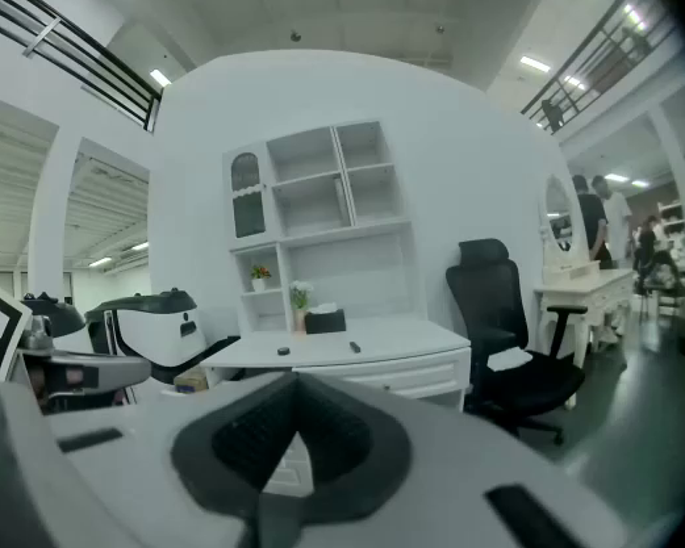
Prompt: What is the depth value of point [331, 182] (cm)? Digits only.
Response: 107.3

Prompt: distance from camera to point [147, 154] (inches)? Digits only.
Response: 46.9

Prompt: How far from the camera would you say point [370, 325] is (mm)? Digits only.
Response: 1025

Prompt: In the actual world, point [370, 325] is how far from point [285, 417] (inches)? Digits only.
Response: 38.3

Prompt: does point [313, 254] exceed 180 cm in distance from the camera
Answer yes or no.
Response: No.

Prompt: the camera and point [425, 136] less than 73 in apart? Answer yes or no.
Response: Yes.

